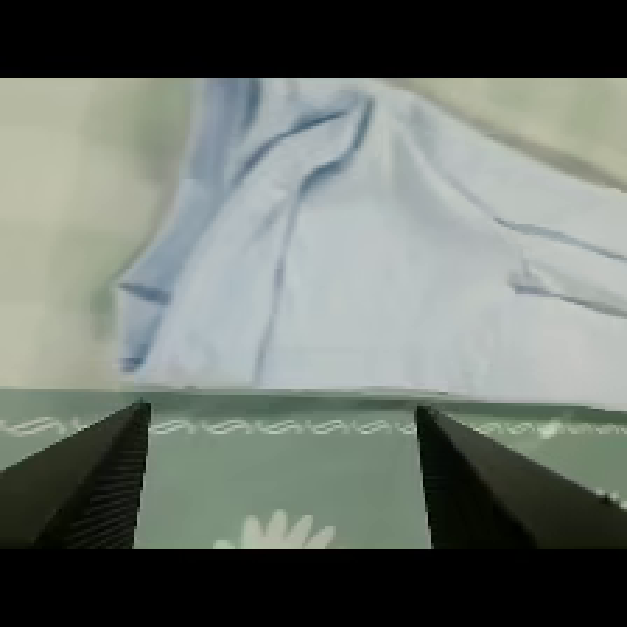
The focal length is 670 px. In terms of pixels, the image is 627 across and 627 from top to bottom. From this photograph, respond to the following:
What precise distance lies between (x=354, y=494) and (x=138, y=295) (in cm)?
19.7

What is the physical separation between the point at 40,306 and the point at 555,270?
351mm

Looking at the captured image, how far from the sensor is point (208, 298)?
359 mm

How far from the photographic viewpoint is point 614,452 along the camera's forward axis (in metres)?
0.567

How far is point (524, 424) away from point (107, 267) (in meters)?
0.333

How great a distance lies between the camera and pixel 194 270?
0.352 meters

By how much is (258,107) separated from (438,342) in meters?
0.194

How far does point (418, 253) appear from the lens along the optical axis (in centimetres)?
41.9

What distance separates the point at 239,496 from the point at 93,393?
109 mm

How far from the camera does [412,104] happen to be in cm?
38.9

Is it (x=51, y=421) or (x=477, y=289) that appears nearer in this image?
(x=51, y=421)

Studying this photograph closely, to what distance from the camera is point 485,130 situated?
0.421 m

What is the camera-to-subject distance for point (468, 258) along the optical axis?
441 millimetres

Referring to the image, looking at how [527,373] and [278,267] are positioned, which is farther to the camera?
[527,373]

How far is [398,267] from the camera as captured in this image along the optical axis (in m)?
0.415

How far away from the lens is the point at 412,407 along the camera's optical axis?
0.446 m

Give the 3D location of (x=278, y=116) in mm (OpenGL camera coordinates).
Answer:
(-7, 110, -356)

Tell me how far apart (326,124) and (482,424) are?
9.64 inches

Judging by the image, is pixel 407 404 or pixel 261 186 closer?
pixel 261 186

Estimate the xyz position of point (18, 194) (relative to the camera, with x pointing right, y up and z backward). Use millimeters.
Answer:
(-125, 60, -308)

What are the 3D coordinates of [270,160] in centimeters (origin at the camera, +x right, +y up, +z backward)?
(-1.2, 8.7, -35.9)
